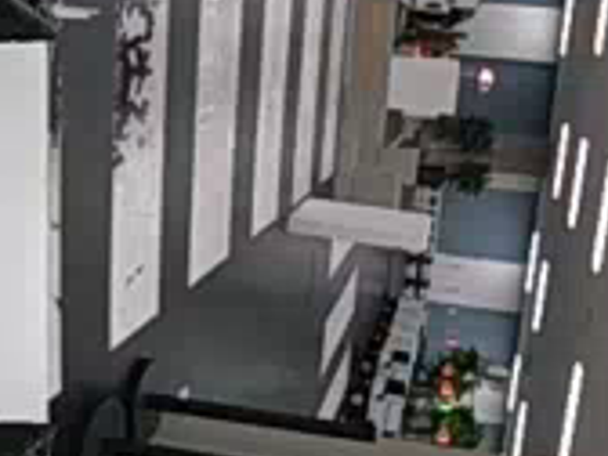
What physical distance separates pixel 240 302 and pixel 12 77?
3615 millimetres

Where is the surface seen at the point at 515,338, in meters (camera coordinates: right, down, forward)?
(3.656, 1.908, 13.429)

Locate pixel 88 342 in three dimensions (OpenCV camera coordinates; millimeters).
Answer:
(-673, 358, 2481)

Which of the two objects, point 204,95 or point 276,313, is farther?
point 276,313

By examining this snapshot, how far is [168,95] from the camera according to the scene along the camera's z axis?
2.87 metres

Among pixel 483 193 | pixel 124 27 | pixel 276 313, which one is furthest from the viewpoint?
pixel 483 193

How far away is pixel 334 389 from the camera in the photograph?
836.4 centimetres

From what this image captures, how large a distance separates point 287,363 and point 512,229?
8.59m

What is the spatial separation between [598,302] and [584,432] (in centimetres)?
136.4

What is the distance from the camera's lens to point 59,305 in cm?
226.2

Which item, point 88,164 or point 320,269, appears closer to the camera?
point 88,164

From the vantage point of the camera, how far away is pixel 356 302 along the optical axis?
9252 mm

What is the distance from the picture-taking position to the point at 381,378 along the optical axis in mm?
9947

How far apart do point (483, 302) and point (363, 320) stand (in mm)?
3845

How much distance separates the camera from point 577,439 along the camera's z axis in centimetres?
833.1

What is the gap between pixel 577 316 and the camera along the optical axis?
363.42 inches

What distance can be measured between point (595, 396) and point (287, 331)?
152.10 inches

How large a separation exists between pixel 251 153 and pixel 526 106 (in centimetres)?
1004.1

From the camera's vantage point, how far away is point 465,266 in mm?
13556

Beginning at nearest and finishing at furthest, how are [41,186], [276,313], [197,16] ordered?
1. [41,186]
2. [197,16]
3. [276,313]

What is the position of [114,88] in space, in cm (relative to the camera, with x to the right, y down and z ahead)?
(-58.3, -42.9, 243.8)

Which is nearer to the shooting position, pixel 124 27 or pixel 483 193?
pixel 124 27

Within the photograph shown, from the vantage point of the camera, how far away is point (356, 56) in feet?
22.80
